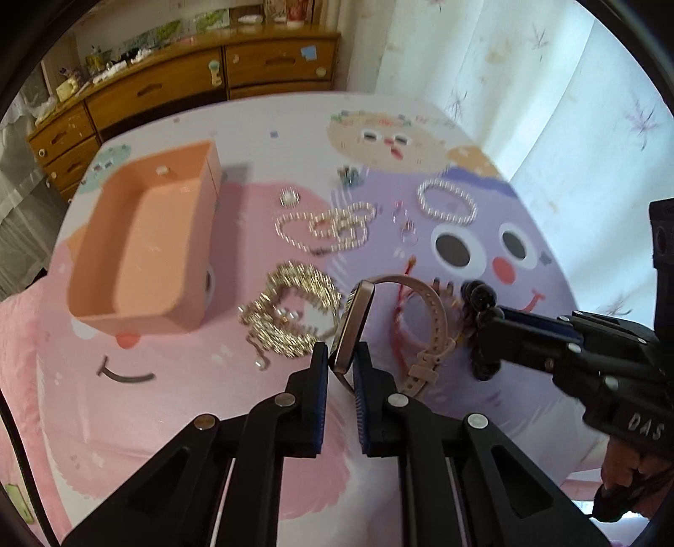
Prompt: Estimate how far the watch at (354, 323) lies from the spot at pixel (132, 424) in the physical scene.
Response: Roughly 19.5 centimeters

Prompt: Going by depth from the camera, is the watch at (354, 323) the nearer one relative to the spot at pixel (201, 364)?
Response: Yes

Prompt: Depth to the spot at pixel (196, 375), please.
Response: Roughly 16.3 centimeters

